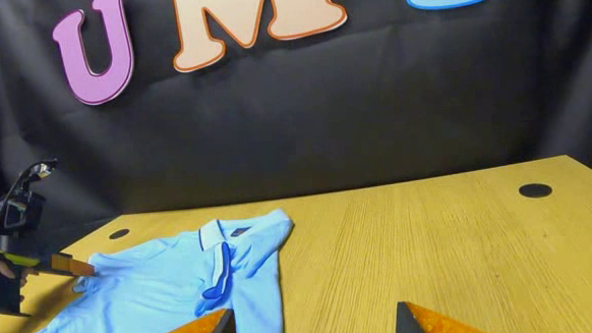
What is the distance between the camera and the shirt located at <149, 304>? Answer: Approx. 0.356 metres
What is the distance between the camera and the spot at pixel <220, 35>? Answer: Approx. 0.584 metres
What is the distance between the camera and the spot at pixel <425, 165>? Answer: Approx. 0.589 metres
